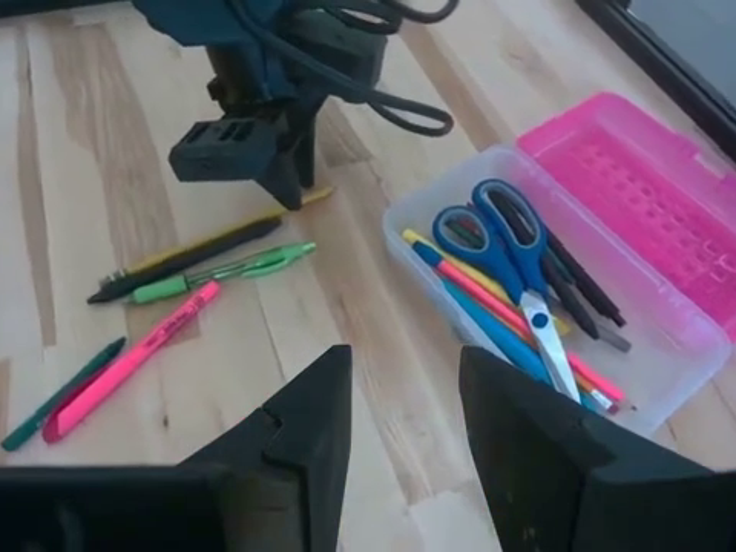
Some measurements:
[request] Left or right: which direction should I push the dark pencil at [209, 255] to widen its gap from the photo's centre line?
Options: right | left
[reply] left
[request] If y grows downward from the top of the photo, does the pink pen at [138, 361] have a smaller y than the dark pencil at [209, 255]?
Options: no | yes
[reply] no
